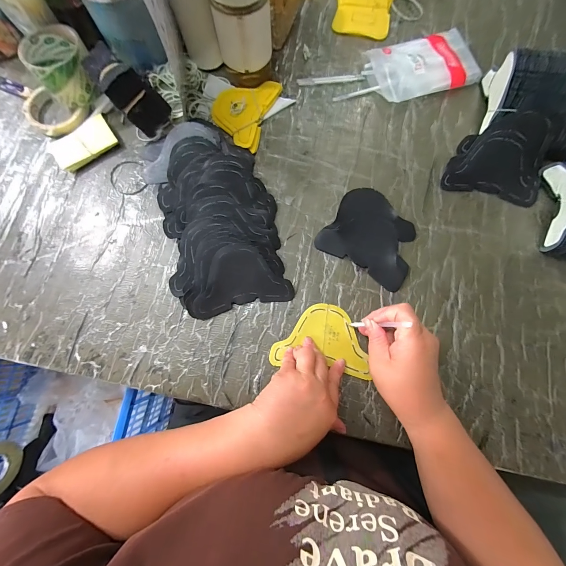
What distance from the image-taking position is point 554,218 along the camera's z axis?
1.231ft

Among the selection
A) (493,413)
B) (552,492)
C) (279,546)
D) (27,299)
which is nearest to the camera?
(279,546)

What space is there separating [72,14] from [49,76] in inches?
4.73

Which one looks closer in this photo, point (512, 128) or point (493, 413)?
point (493, 413)

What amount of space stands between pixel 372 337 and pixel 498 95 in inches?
15.74

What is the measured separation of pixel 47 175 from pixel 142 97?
19.9 centimetres

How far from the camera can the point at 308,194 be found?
41.2cm

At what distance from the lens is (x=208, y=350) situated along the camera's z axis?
0.36 metres

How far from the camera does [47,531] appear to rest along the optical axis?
0.676ft

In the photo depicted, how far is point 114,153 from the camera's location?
16.95 inches

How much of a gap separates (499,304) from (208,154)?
45.2cm

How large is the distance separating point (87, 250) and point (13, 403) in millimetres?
612

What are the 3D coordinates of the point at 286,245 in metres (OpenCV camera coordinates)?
(0.006, -0.056, 0.394)

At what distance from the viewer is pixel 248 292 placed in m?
0.37

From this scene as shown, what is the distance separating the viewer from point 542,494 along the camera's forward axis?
0.62 metres

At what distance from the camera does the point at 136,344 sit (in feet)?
1.18

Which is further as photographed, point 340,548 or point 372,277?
point 372,277

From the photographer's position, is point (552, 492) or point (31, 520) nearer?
point (31, 520)

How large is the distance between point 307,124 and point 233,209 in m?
0.20

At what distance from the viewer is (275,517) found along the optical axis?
0.658 feet

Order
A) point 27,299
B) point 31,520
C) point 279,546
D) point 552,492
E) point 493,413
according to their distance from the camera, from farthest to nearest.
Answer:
1. point 552,492
2. point 27,299
3. point 493,413
4. point 31,520
5. point 279,546

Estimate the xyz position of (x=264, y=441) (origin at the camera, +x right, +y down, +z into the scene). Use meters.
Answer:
(-0.017, 0.151, 0.254)

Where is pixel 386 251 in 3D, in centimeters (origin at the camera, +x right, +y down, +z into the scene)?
(14.8, -4.5, 38.1)
